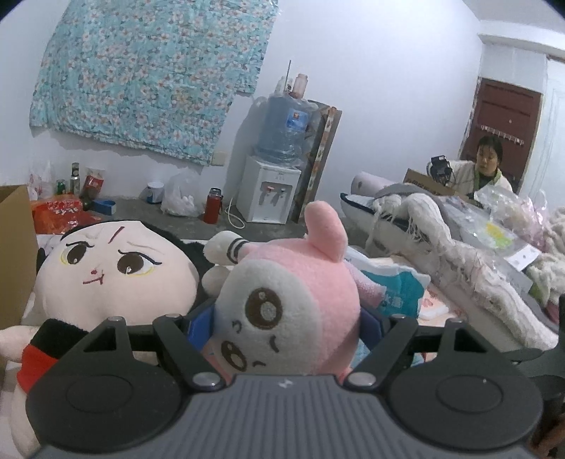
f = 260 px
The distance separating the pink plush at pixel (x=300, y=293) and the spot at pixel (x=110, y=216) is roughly 55.8 in.
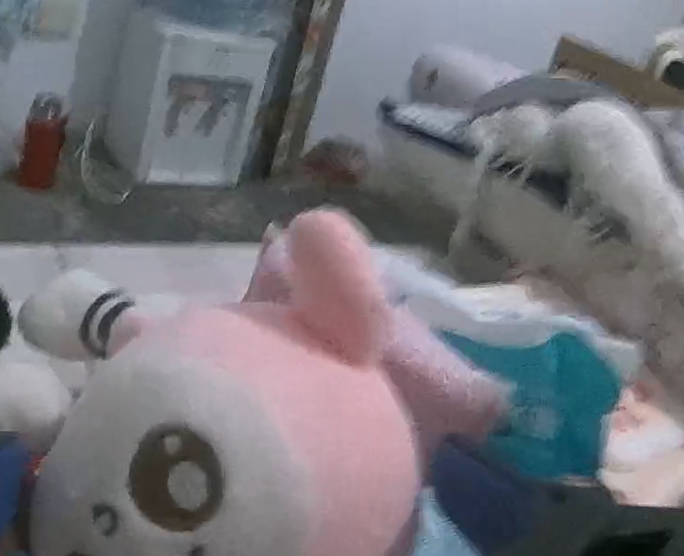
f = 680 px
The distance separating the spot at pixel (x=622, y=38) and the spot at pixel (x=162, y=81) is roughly 71.6 in.
